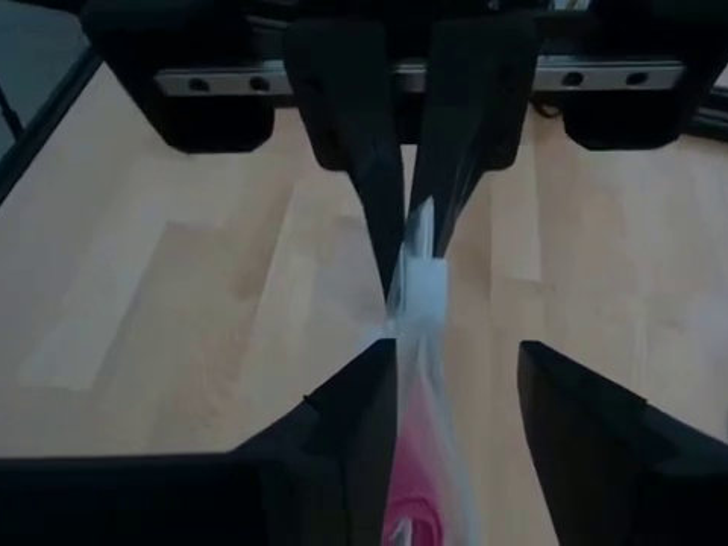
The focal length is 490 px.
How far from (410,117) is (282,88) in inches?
1.69

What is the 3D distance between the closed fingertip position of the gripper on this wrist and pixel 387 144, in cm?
5.9

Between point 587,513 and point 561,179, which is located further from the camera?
point 561,179

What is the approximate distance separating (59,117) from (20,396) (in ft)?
0.819

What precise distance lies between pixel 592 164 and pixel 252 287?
0.346 metres

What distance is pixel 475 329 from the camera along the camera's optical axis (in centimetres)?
36.5

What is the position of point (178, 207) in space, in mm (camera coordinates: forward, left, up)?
(405, 146, 52)

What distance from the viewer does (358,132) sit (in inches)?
5.22

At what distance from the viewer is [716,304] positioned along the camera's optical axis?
394 mm

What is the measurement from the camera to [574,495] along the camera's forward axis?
7.5cm

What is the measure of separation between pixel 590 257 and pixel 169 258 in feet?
1.121

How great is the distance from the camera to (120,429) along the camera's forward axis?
1.028ft

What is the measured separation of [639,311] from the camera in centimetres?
38.3

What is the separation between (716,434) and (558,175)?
0.844ft

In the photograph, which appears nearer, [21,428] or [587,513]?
[587,513]

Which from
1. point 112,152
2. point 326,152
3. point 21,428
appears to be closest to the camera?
point 326,152

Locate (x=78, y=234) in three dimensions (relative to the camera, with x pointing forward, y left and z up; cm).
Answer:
(38.6, 21.1, 2.9)

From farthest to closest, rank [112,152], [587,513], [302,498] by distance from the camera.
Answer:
[112,152] > [587,513] > [302,498]

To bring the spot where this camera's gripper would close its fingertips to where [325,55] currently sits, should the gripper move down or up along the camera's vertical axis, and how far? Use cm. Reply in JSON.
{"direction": "up", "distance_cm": 7.7}

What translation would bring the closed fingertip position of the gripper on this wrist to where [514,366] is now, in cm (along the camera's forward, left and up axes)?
(24.4, -8.9, -4.9)

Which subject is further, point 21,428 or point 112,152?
point 112,152

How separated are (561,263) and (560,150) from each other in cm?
13.8

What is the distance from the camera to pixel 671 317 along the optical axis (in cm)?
38.3

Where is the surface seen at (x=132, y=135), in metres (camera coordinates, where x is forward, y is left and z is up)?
(0.443, 0.198, 0.118)

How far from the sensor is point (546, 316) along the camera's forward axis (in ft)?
1.233

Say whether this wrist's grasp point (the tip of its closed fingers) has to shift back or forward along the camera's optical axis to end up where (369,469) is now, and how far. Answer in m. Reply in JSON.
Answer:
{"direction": "back", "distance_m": 0.035}

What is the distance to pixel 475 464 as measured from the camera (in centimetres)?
31.4
